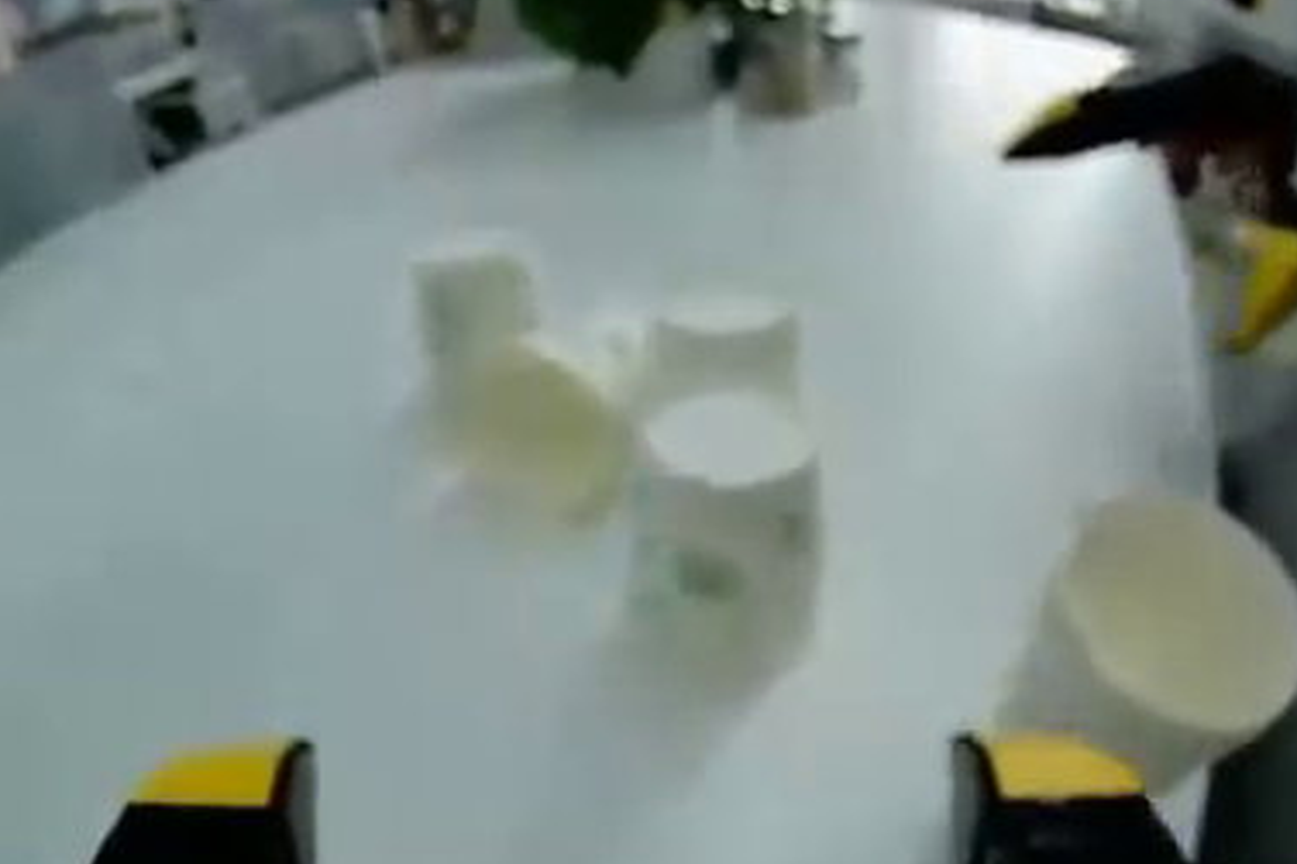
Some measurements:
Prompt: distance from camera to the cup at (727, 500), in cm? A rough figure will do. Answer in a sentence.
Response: From where the picture was taken, the cup at (727, 500) is about 20cm away.

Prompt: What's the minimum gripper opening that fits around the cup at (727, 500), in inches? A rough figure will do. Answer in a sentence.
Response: The cup at (727, 500) is roughly 2in across.

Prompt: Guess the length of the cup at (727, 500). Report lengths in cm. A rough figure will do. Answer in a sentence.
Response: At its longest, the cup at (727, 500) measures roughly 8cm.

